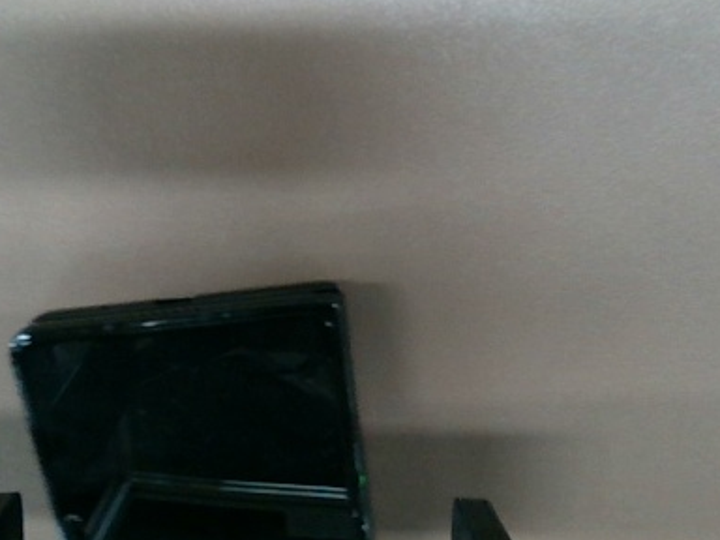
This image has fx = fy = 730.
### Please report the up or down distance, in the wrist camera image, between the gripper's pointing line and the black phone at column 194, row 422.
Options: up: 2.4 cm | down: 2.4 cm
up: 2.4 cm

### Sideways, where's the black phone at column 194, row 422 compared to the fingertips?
left: 0.9 cm

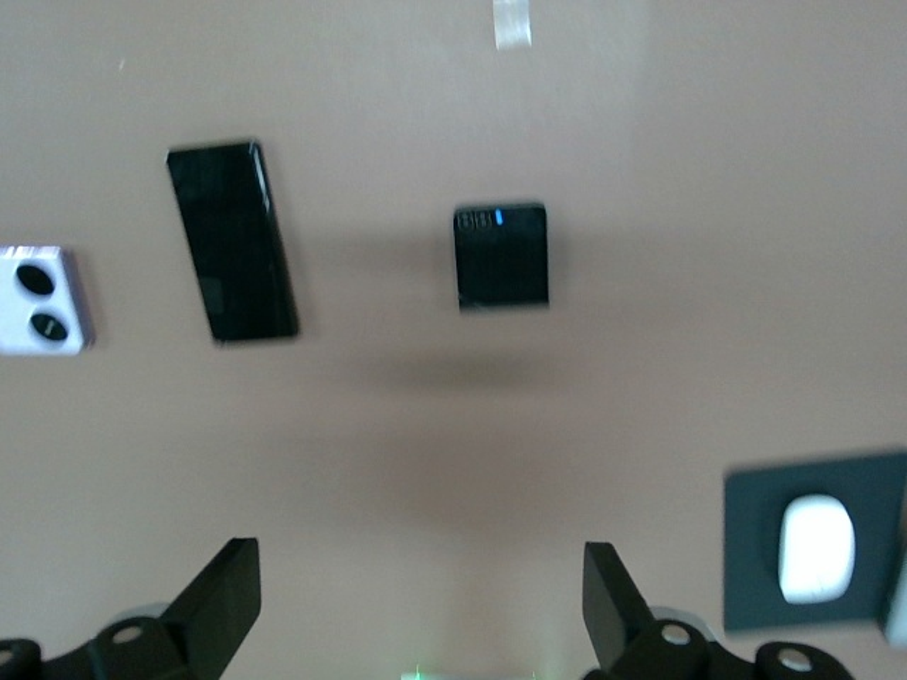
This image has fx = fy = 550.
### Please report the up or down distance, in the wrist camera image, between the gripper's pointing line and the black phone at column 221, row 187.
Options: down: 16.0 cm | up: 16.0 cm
up: 16.0 cm

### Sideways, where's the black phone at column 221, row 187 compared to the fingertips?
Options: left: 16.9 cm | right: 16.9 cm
left: 16.9 cm

